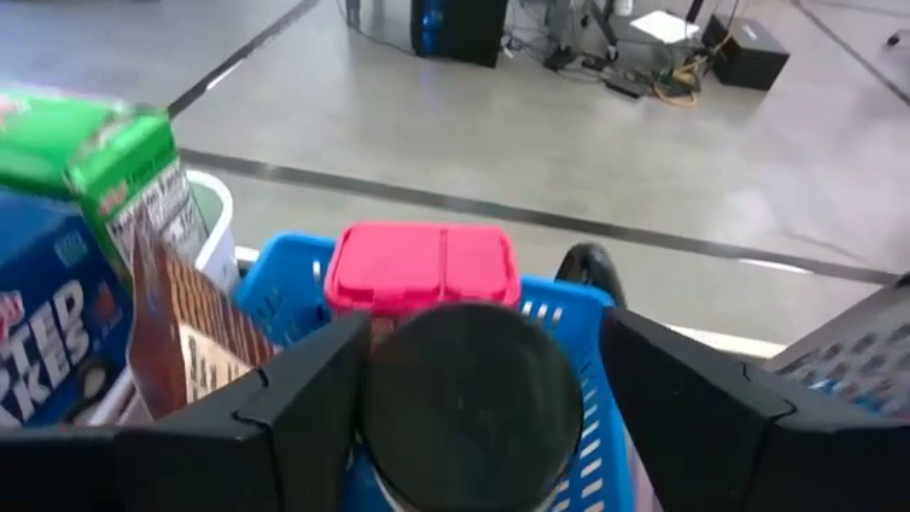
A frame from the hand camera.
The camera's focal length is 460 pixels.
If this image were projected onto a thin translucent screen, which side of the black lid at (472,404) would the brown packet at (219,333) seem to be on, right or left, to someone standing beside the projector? left
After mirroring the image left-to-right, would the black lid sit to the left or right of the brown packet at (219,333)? left
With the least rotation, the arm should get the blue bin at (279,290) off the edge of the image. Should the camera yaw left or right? right
